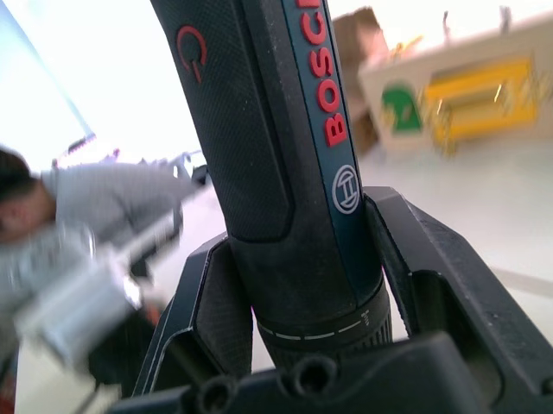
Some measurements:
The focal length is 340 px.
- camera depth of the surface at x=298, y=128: 6.4 cm
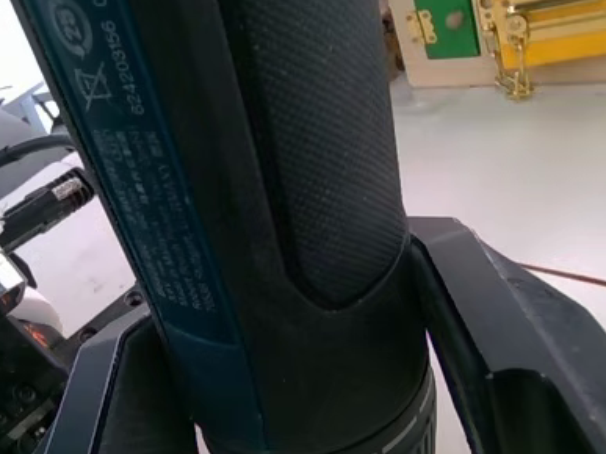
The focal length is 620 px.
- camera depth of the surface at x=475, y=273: 7.1 cm
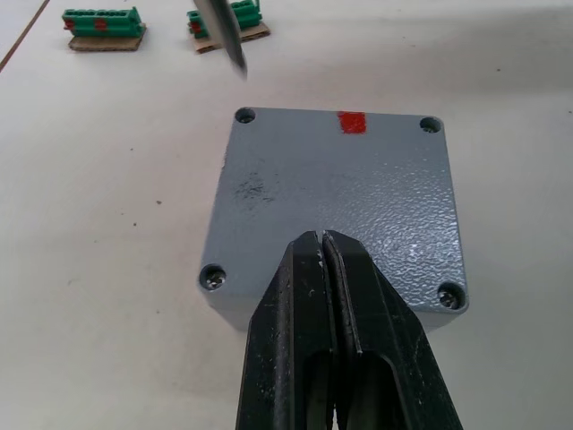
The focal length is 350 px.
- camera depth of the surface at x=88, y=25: 22.2 cm
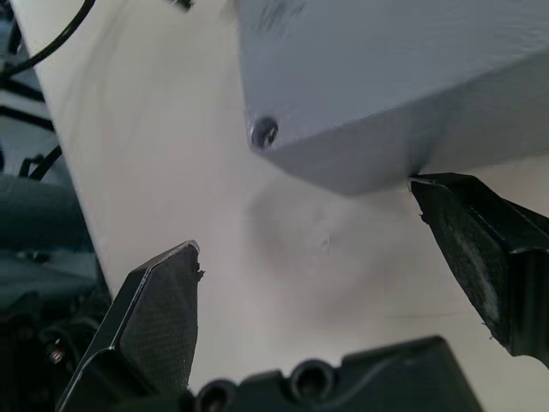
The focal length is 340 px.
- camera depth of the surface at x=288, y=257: 12.0 cm
